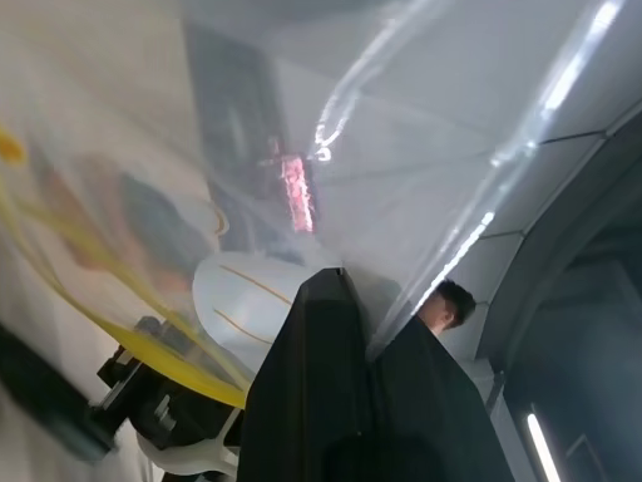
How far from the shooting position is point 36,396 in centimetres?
17.3

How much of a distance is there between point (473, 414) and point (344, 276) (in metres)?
0.030

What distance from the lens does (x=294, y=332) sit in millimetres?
71

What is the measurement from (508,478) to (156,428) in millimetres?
163

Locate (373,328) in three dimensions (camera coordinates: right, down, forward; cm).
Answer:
(0.7, 1.3, 7.3)

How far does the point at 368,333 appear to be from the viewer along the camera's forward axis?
72mm

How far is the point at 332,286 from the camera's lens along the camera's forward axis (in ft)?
0.262

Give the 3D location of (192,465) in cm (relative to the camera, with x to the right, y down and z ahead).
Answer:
(-4.8, 8.4, 18.1)

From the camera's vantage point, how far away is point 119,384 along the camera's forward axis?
7.66 inches

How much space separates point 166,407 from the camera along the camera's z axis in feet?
0.621

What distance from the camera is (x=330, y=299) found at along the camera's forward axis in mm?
75

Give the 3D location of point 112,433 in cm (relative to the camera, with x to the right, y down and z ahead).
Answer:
(-8.1, 7.5, 18.7)

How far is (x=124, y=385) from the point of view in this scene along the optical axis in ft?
0.634

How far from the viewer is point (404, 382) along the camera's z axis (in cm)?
6.4
